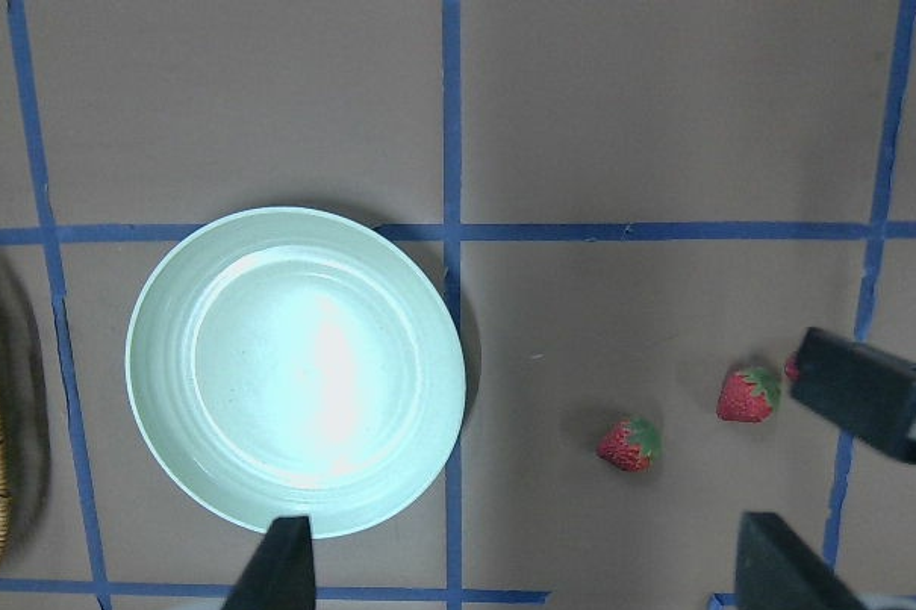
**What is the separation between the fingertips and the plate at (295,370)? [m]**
0.291 metres.

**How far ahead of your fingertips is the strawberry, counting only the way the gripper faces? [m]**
0.244 metres.

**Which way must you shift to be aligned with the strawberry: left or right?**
Right.

